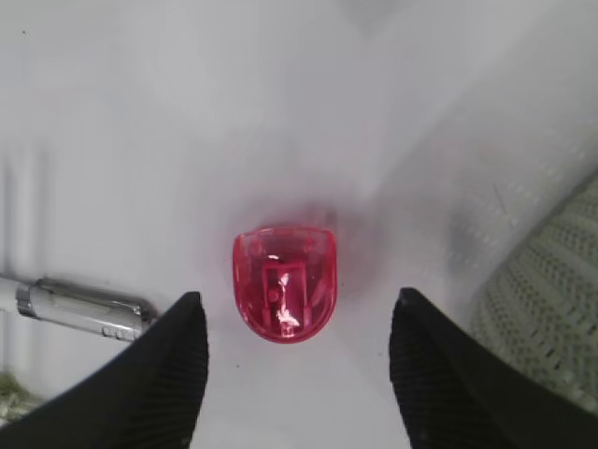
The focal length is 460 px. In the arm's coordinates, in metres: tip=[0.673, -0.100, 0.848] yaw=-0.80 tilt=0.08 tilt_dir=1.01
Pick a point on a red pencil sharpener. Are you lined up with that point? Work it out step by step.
Red pencil sharpener: at (283, 266)
Spot straight below the gripper: (296, 242)
Gap right in the image ≈ -0.004 m
Gap up in the image ≈ -0.009 m
Image right, in the arm's axes = (cos(yaw), sin(yaw)) = (cos(-0.80), sin(-0.80)) = (0.697, -0.717)
Image up, in the arm's axes = (-sin(yaw), cos(yaw)) = (0.717, 0.697)
Move = gap right × image right + gap up × image up = -0.004 × (0.697, -0.717) + (-0.009) × (0.717, 0.697) = (-0.009, -0.003) m
Goal = tip + move = (0.673, -0.100) + (-0.009, -0.003) = (0.664, -0.103) m
Distance to move = √((-0.009)² + (-0.003)²) = 0.009 m
Lined up (within 0.02 m)? 0.009 < 0.02, so yes
